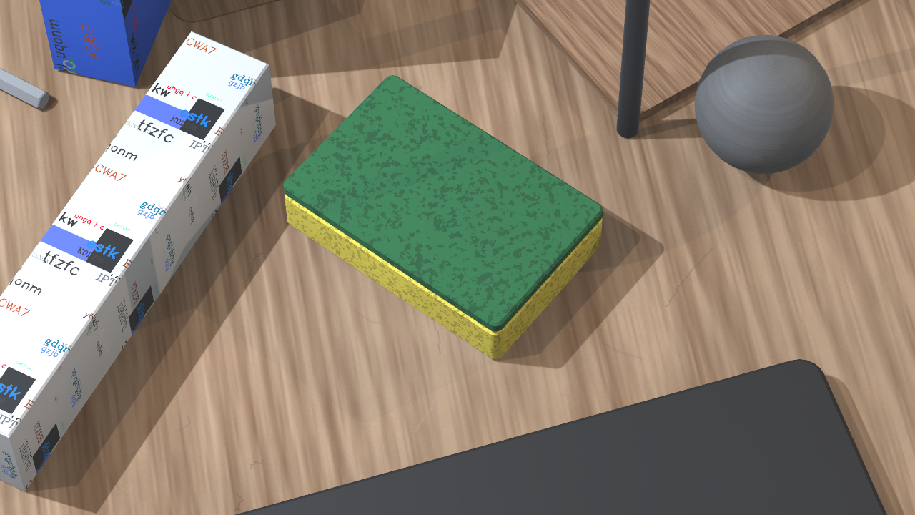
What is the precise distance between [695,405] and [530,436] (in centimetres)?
6.6

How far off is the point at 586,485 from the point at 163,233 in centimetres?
19.5

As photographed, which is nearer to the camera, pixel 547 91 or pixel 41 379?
pixel 41 379

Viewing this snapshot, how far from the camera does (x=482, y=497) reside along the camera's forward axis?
1039 millimetres

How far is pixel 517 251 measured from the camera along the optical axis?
3.544 feet

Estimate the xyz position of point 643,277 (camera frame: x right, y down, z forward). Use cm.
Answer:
(7.6, 0.8, 110.7)

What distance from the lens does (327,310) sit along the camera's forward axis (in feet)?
3.605

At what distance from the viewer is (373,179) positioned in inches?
43.29

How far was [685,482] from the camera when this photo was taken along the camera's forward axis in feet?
3.419

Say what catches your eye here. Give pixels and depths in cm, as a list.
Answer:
- sponge [443, 215]: 109.0 cm

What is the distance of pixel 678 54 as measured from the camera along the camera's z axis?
1.159 meters

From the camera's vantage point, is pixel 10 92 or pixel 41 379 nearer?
pixel 41 379

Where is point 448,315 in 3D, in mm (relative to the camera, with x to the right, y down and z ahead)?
(-4, 23, 1081)

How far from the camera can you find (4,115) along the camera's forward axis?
3.780 feet

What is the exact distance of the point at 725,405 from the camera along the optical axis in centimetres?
106.0

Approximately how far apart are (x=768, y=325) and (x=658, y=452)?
0.266ft

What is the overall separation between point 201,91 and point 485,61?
133mm
